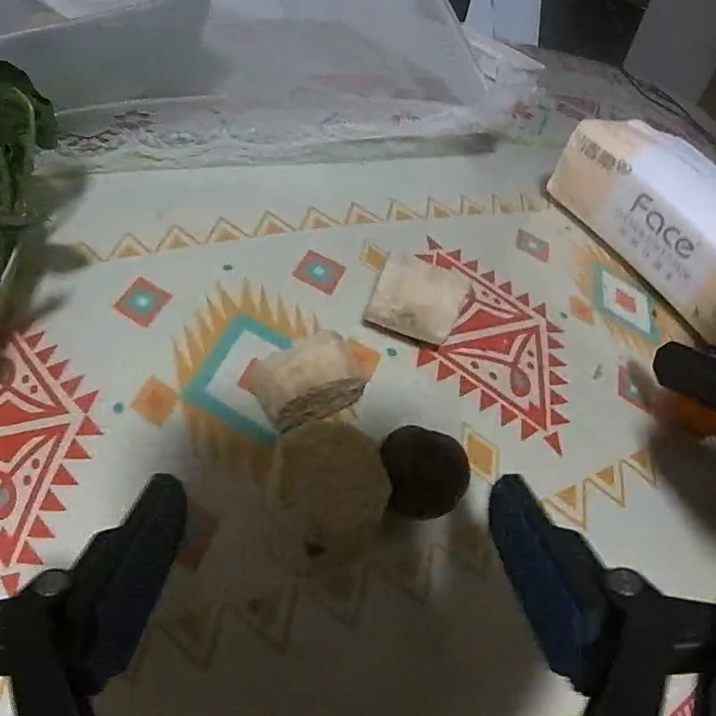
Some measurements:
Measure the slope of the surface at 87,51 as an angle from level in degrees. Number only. 86
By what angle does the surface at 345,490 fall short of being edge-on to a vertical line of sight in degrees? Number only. 84
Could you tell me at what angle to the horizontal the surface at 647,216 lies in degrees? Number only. 88
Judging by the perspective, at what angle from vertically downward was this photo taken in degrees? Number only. 37
